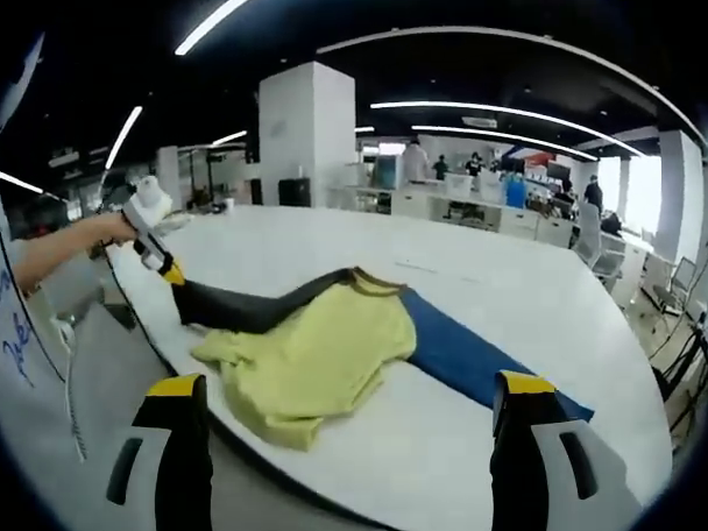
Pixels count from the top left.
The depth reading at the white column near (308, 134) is 109 inches.
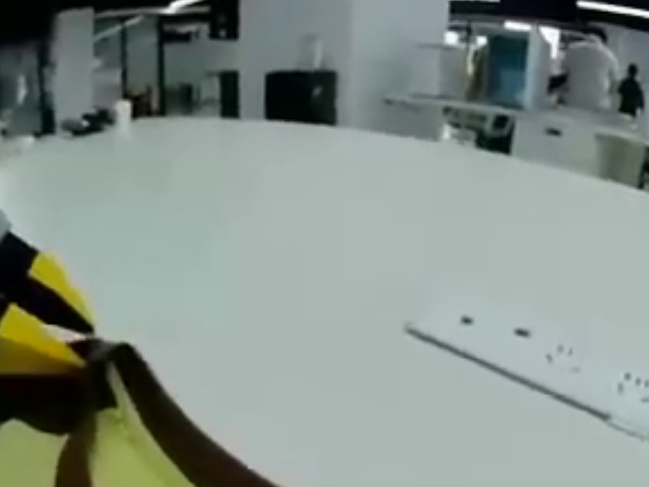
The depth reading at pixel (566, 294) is 12 inches.
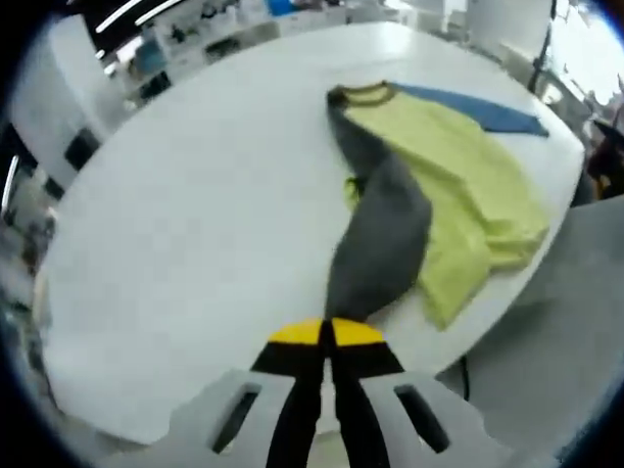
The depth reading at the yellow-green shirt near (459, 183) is 9 inches.
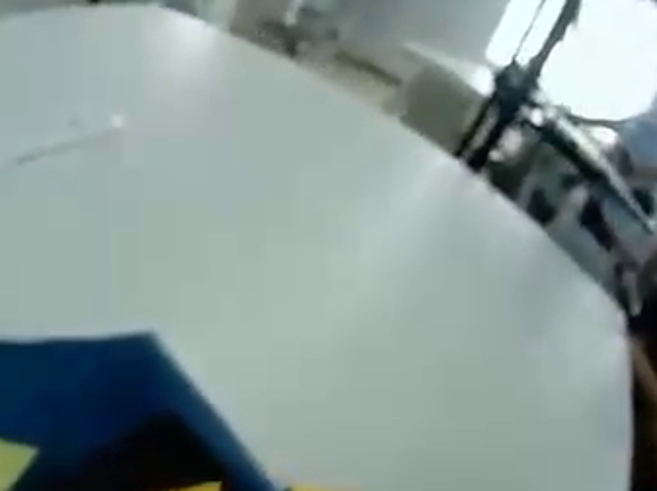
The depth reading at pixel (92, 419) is 6 inches.
